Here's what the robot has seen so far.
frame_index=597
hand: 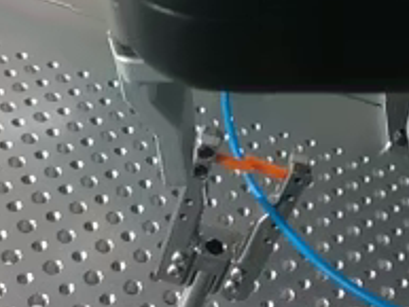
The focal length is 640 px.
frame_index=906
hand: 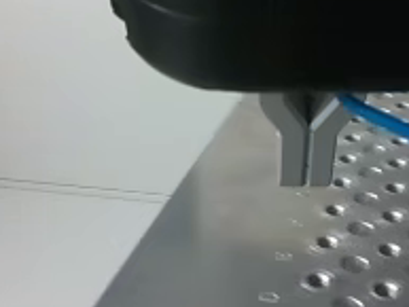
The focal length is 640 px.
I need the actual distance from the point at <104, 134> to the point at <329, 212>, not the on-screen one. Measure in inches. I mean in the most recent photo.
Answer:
49.9 inches.
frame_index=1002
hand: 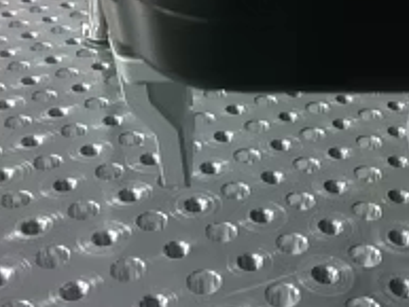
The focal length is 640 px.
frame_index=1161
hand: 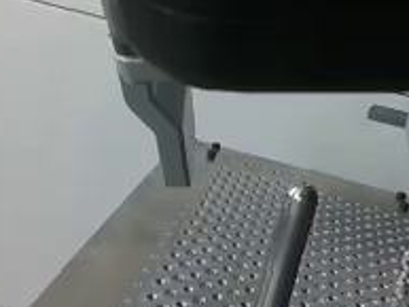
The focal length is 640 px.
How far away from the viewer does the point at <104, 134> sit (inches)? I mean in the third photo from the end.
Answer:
57.7 inches.
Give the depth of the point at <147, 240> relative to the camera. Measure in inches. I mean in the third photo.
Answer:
7.0 inches.
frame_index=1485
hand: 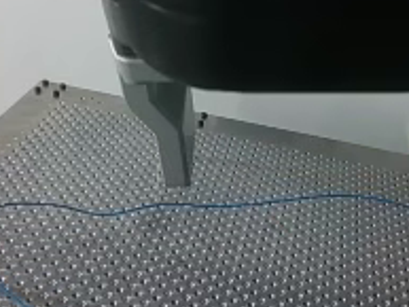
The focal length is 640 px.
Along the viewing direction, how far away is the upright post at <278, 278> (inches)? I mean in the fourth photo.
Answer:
8.8 inches.
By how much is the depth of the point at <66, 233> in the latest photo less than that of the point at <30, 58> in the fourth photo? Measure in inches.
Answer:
18.3 inches.
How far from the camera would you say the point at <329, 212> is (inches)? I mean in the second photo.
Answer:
9.0 inches.
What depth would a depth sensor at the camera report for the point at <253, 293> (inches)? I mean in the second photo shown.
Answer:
7.5 inches.
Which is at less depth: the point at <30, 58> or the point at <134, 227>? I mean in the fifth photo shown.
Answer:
The point at <134, 227>.
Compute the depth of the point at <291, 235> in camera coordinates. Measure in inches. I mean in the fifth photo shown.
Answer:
32.0 inches.
